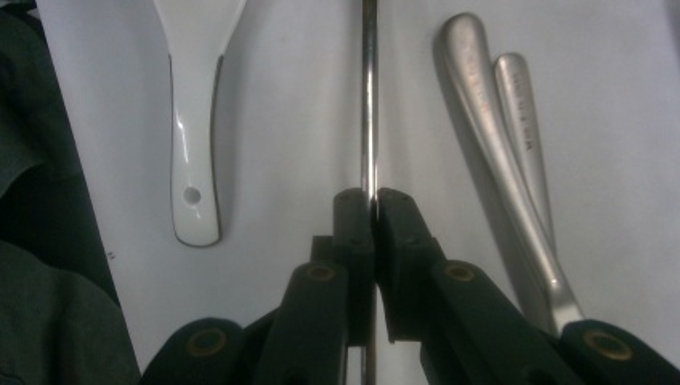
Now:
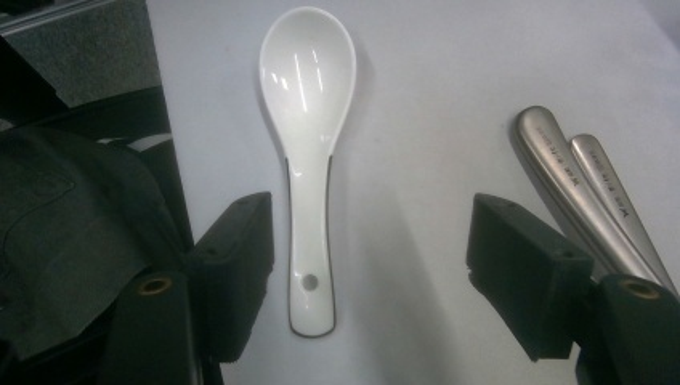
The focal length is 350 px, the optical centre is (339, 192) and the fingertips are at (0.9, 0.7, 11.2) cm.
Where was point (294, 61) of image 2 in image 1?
out of view
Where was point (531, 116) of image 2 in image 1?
[459, 25]
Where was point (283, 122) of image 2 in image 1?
[166, 13]
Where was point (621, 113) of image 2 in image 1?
[559, 32]
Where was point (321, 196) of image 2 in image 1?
[206, 104]
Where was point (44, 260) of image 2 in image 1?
out of view
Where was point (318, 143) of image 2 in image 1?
[206, 41]
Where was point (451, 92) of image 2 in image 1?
out of view
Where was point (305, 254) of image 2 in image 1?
[186, 165]
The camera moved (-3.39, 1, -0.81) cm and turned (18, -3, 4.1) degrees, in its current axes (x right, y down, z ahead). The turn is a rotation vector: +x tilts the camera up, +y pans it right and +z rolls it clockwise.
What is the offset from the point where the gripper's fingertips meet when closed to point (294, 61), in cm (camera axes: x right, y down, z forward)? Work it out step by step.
Match in image 1: out of view, so can't triangulate
Estimated depth ≈ 15.0 cm
Right of the camera = (x - centre x) · depth / focal length = (294 - 339) · 15.0 / 350 = -1.9 cm
Down from the camera = (y - centre y) · depth / focal length = (61 - 192) · 15.0 / 350 = -5.6 cm
From the fingertips = (right, down, depth) - fingertips = (-1.9, -5.6, 15.0) - (0.9, 0.7, 11.2) = (-2.8, -6.3, 3.8) cm
Is that point where the fingertips would close? no
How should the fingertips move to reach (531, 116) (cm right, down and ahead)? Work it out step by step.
Match in image 1: (459, 25)
Lens distortion: small
Corrected for the turn = (459, 25) rotated by (-18, 3, -4.1) degrees = (460, 136)
Disparity in x = 460 - 531 = -71 px
Pixels from centre = 460 - 339 = 121 px
Depth = (focal length · move right - pixels from centre · move ahead) / disparity = (350 · (-3.39) - 121 · (-0.81)) / (-71) = (-1186.5 - (-98.01)) / (-71) = -1088.49 / (-71) = 15.3 cm
Right of the camera = (x - centre x) · depth / focal length = (531 - 339) · 15.3 / 350 = 8.4 cm
Down from the camera = (y - centre y) · depth / focal length = (116 - 192) · 15.3 / 350 = -3.3 cm
From the fingertips = (right, down, depth) - fingertips = (8.4, -3.3, 15.3) - (0.9, 0.7, 11.2) = (7.5, -4.0, 4.1) cm
Is that point where the fingertips would close? no
